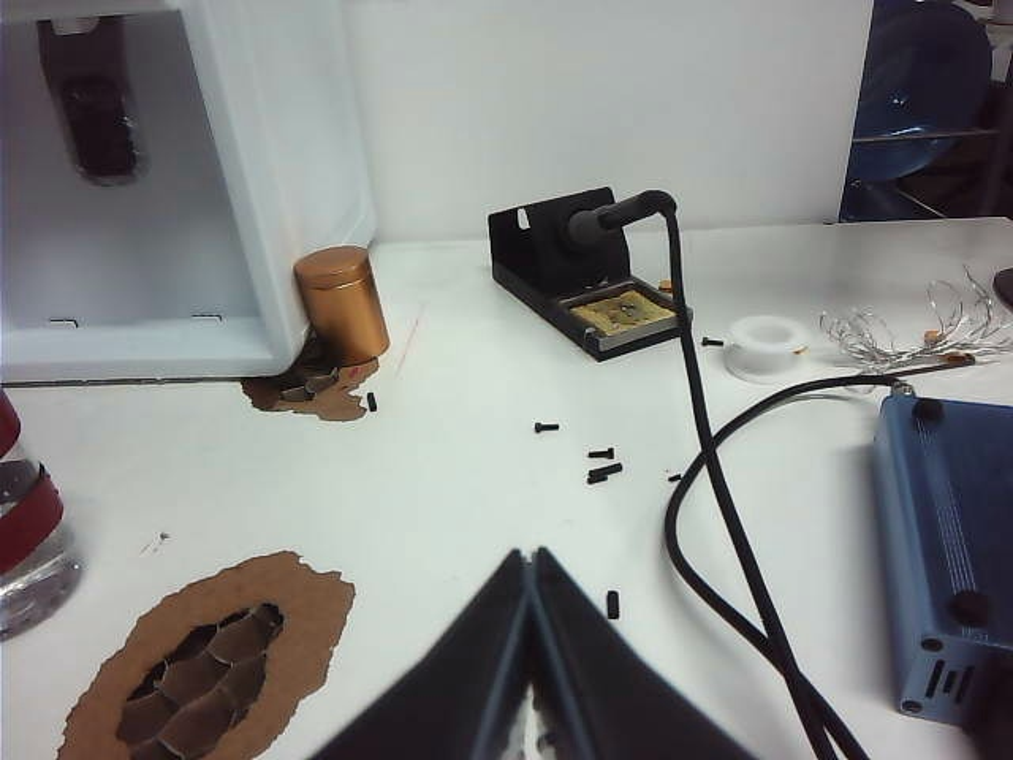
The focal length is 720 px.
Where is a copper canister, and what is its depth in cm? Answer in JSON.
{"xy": [336, 276], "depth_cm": 45.3}
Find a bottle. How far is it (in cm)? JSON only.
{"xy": [40, 566], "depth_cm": 29.7}
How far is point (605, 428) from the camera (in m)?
0.41
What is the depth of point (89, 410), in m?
0.45
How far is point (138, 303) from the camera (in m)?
0.50
